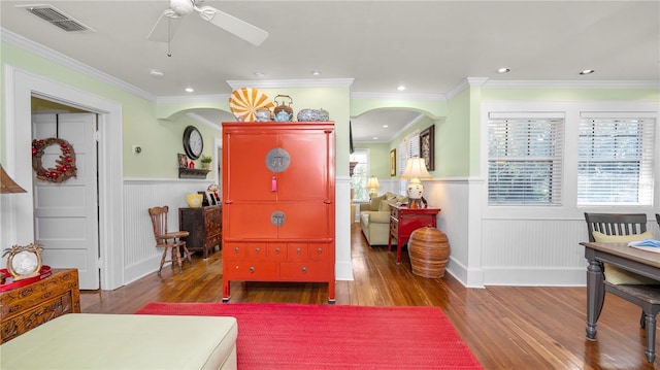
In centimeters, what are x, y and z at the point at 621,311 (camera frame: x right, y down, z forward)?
(271, 118, 255)

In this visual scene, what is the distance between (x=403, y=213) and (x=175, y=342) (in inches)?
125

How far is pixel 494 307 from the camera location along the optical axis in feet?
8.73

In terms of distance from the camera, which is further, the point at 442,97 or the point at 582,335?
the point at 442,97

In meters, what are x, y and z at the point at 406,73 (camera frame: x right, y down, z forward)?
(0.85, -1.23, 3.01)

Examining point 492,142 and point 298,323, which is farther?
point 492,142

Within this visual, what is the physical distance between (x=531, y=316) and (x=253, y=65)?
3572 millimetres

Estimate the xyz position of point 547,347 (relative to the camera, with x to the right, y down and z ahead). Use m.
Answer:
(1.61, 1.21, 2.03)

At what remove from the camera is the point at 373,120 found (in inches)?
215

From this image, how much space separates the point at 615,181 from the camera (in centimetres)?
330

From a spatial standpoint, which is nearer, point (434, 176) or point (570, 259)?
point (570, 259)

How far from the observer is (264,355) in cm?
193

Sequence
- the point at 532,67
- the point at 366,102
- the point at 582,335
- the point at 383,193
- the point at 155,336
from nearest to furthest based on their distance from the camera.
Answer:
the point at 155,336, the point at 582,335, the point at 532,67, the point at 366,102, the point at 383,193

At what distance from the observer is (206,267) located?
384 centimetres

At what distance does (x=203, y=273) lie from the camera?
360cm

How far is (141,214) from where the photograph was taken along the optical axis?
3568mm

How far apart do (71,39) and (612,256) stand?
451cm

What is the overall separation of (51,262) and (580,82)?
638cm

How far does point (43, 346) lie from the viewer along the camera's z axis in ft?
4.07

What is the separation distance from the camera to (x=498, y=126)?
10.9ft

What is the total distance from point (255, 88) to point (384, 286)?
2770 millimetres

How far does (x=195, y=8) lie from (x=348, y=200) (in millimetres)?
2358

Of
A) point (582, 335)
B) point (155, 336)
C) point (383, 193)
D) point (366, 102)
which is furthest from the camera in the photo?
point (383, 193)
